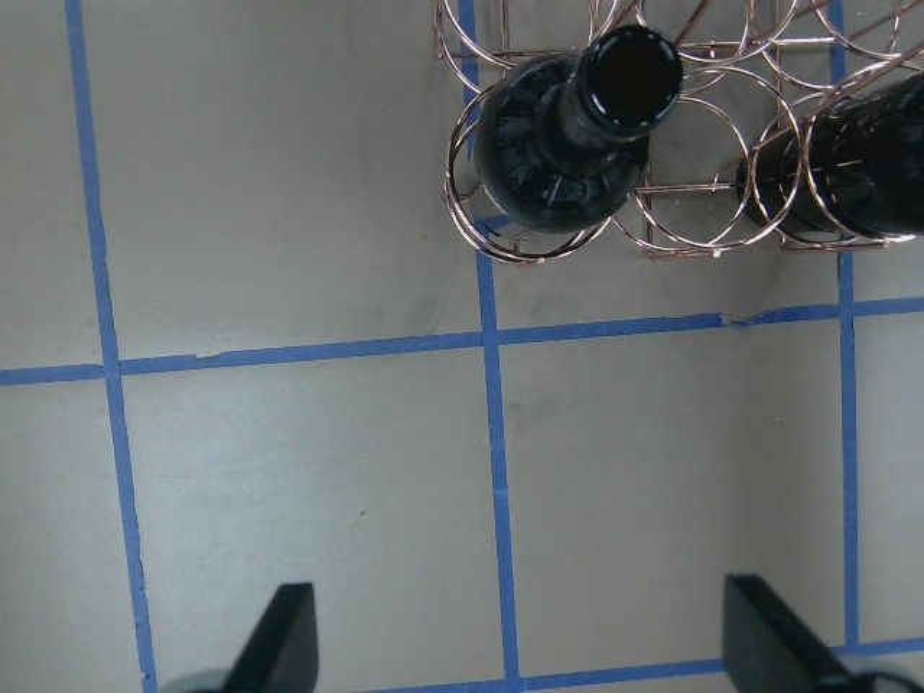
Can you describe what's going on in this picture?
A camera looks down on a pale surface divided into a grid by blue lines. Near the top, a copper-coloured wire rack holds dark bottles, one standing with its neck up and another lying toward the right edge. Two blurry dark gripper fingers show at the bottom of the view.
in gripper-cam coordinates, is the point at pixel (x=693, y=217) an up move or a down move?
up
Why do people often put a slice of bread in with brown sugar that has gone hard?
The sugar draws moisture from the bread, which softens it again.
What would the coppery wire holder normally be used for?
It looks like a rack for storing and holding bottles, such as wine bottles.
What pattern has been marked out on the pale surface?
Blue lines that look like tape cross each other to form a grid of large rectangles.
